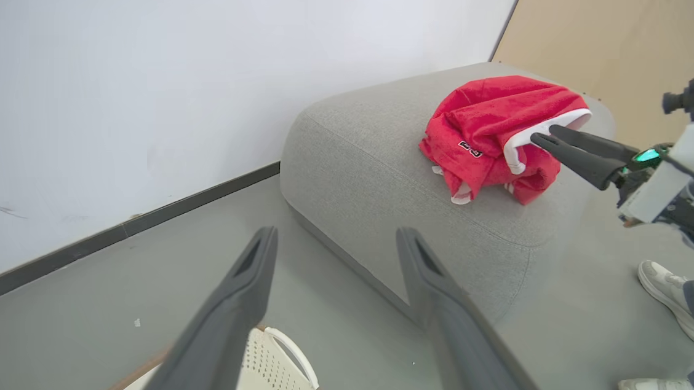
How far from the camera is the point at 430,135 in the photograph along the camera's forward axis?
1.538ft

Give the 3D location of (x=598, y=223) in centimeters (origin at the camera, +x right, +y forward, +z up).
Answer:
(94.5, 111.1, -10.7)

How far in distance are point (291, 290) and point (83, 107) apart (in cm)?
52.4

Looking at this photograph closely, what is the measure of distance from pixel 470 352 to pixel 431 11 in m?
1.299

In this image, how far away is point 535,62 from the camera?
150.2 cm

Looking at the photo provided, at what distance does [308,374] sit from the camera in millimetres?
398

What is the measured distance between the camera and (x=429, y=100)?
0.675m

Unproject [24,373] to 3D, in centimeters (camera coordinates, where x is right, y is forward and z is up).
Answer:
(-52.9, 45.1, -29.4)

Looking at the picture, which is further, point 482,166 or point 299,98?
point 299,98

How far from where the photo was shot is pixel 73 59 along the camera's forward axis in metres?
0.450

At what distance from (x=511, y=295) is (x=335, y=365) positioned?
1.118 feet

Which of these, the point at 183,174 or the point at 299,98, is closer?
the point at 183,174

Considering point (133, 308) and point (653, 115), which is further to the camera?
point (653, 115)

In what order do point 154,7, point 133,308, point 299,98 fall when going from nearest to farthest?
point 154,7
point 133,308
point 299,98

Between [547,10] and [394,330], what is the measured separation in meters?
1.605

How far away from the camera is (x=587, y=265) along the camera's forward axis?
0.925m

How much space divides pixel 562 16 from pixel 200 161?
5.480 feet

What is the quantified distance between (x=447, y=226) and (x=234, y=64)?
0.564m

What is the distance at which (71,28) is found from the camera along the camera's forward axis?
427mm

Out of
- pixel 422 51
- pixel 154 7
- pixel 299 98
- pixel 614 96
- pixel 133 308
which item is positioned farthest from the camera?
pixel 614 96

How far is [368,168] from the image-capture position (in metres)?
0.541

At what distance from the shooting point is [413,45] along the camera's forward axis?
114.7 cm

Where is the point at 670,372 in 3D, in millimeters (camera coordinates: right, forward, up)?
(792, 684, -435)
